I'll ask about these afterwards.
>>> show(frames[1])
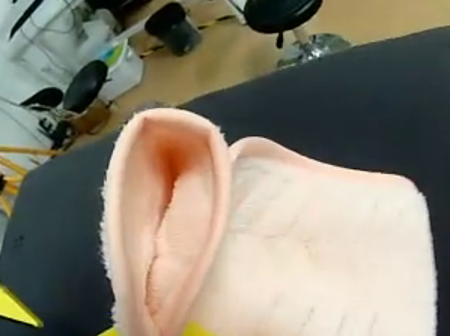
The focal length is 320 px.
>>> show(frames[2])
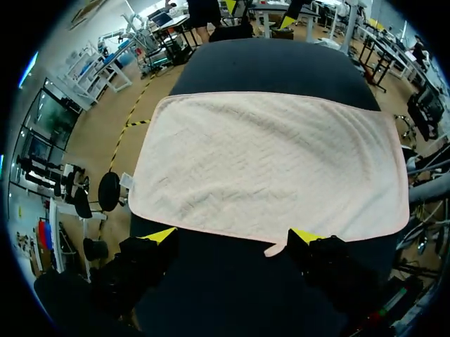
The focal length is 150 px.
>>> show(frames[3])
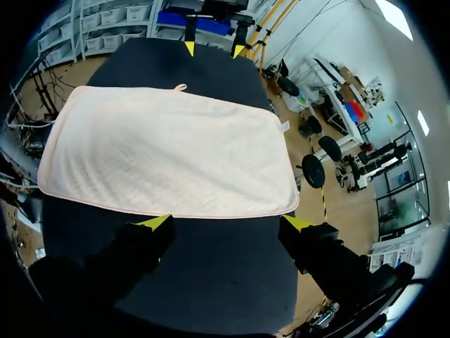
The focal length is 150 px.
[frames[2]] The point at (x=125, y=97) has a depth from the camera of 169.9 cm.
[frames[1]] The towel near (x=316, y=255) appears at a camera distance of 15.3 cm.
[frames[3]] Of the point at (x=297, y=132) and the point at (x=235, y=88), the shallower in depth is the point at (x=235, y=88).
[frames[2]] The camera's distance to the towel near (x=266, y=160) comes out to 27.6 cm.
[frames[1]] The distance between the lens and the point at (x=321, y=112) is 25.8 cm.
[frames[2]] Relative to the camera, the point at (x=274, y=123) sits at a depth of 28.8 cm.
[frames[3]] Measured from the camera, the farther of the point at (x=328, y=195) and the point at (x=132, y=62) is the point at (x=328, y=195).
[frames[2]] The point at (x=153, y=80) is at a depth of 164.0 cm.
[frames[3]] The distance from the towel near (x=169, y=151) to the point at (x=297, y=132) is 181.8 cm.
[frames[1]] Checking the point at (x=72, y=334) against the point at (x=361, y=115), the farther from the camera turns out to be the point at (x=72, y=334).
